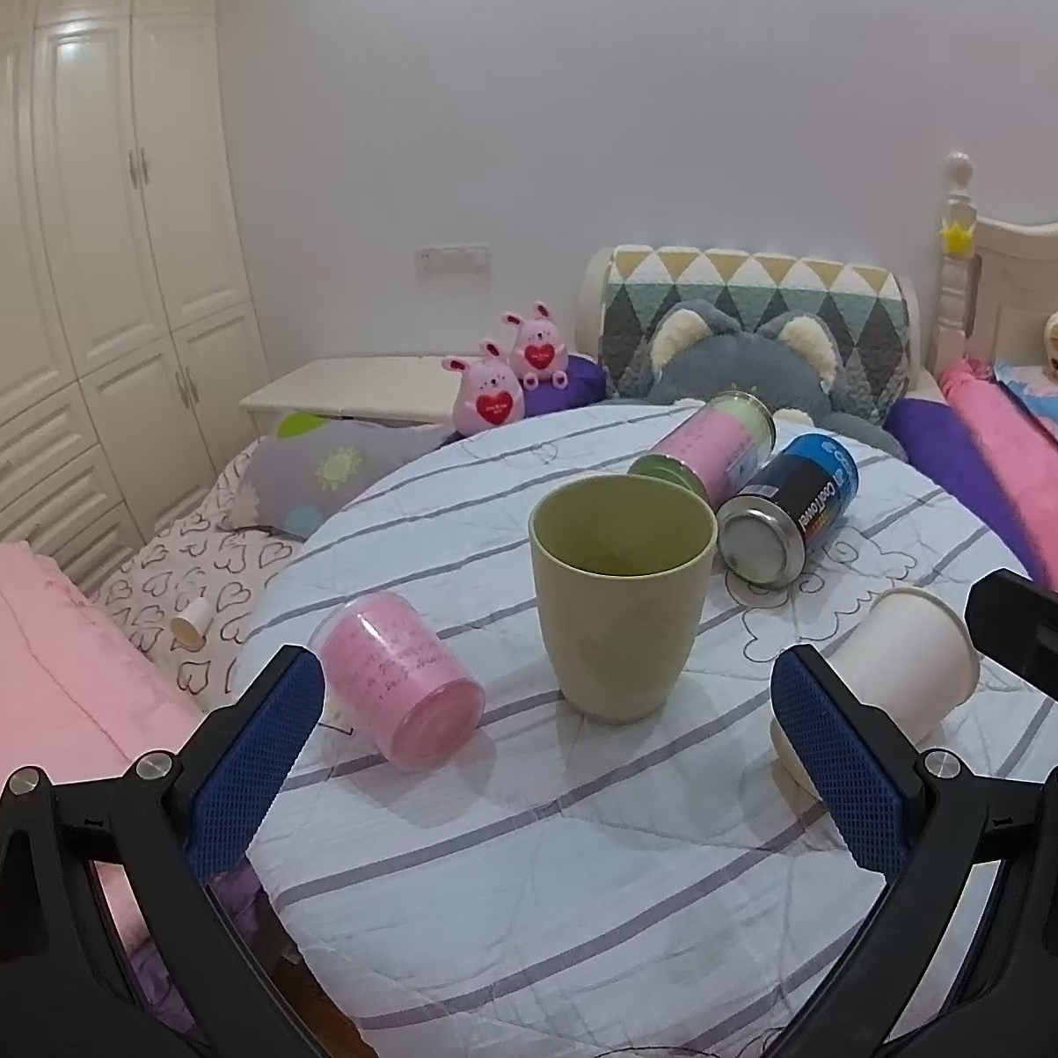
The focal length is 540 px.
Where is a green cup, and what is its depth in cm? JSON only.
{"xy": [615, 596], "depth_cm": 19.7}
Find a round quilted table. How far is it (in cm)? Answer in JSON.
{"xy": [556, 864], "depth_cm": 18.5}
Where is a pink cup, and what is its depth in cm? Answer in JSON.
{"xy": [403, 680], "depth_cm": 21.5}
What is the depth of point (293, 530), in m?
1.141
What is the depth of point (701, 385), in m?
0.946
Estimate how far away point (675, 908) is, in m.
0.161
